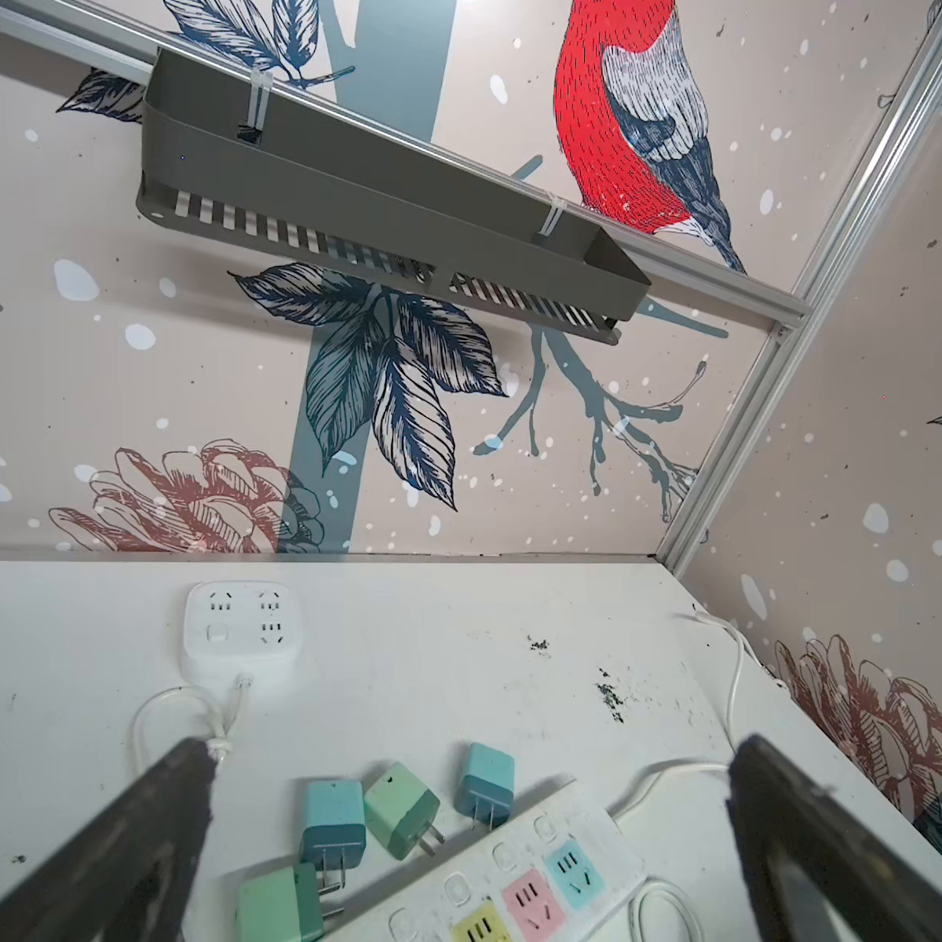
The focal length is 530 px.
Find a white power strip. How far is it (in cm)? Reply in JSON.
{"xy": [536, 885], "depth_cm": 36.3}
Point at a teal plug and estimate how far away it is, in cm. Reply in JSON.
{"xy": [400, 799], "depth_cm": 38.6}
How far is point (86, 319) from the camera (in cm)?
46.7
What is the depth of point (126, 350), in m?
0.489
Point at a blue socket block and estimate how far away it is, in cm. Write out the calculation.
Pixel: (332, 845)
Edges: (304, 825), (365, 825)
Size in the image = 365 − 304 = 61 px
Actual size ≈ 4.0 cm
Depth = focal length × actual size ÷ size in the image = 530 × 4.0 ÷ 61 = 34.8 cm
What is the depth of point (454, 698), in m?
0.513
